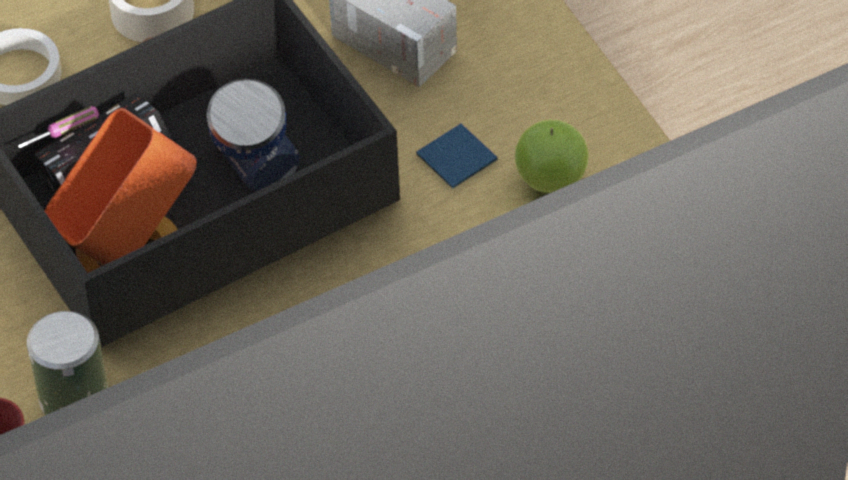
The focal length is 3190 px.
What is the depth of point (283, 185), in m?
3.389
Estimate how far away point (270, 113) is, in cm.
346.2
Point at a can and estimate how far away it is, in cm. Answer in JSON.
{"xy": [65, 359], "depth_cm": 326.9}
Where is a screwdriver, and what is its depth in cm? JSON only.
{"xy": [69, 124], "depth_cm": 348.5}
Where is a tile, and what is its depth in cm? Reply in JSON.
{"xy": [456, 155], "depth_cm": 355.7}
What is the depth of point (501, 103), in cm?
360.8
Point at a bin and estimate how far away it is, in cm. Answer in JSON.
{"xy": [120, 188], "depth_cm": 335.1}
